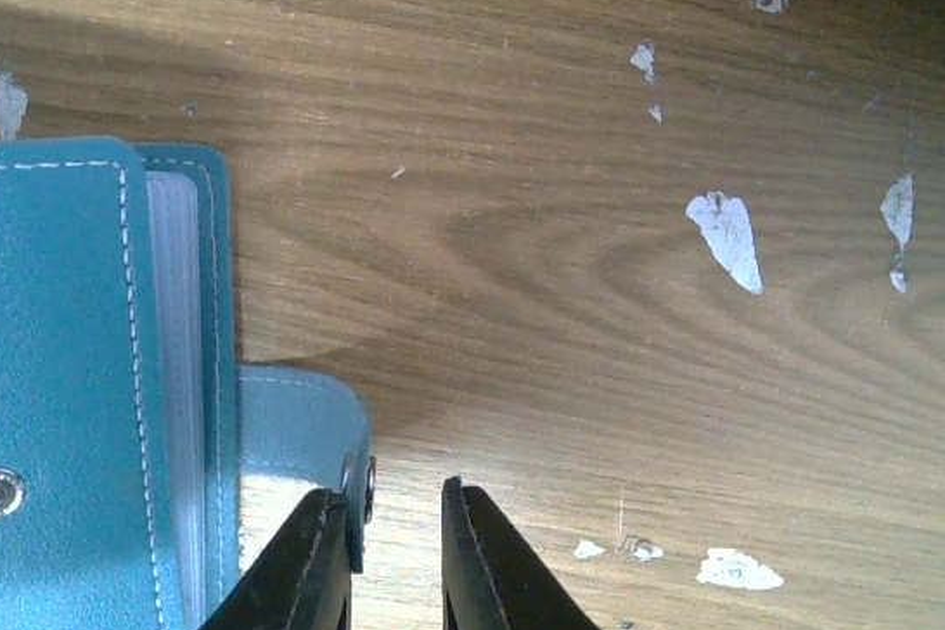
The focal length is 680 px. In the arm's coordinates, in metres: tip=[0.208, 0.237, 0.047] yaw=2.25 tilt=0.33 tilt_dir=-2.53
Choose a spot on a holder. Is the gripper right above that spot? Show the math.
Holder: at (2, 397)
Going straight down, the gripper lands at: (392, 437)
Error right in the image ≈ -0.055 m
Error up in the image ≈ 0.020 m
Image right, in the arm's axes = (cos(yaw), sin(yaw)) = (cos(2.25), sin(2.25)) = (-0.628, 0.778)
Image up, in the arm's axes = (-sin(yaw), cos(yaw)) = (-0.778, -0.628)
Move = error right · image right + error up · image up = -0.055 · (-0.628, 0.778) + 0.020 · (-0.778, -0.628) = (0.019, -0.055) m
New position = tip + move = (0.208, 0.237) + (0.019, -0.055) = (0.227, 0.182) m
Length of the move = √(0.019² + (-0.055)²) = 0.058 m
Lined up (within 0.02 m)? 0.058 ≥ 0.02, so no
